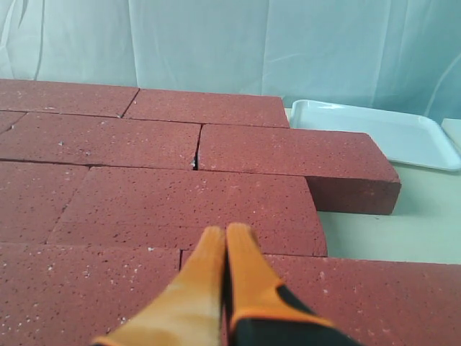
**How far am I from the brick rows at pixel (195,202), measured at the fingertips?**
The gap is 0.229 meters.

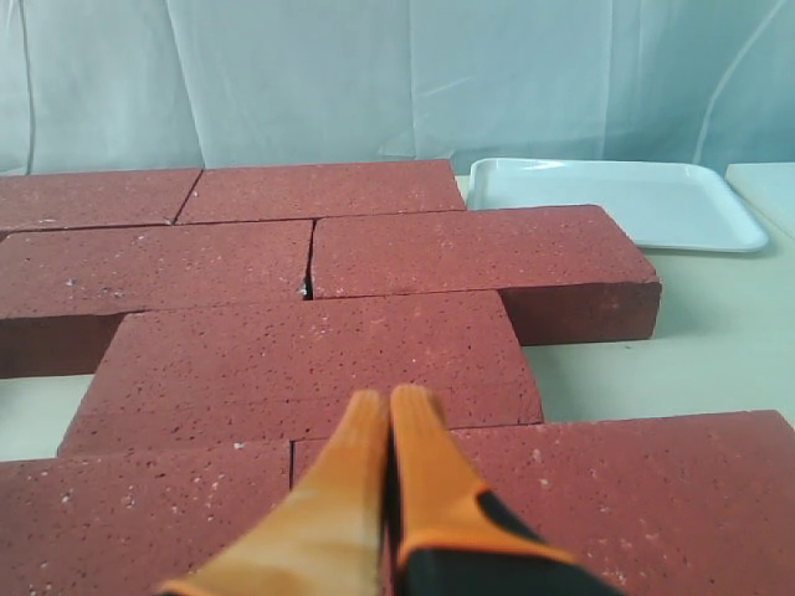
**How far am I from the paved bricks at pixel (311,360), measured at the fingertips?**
The gap is 0.228 meters.

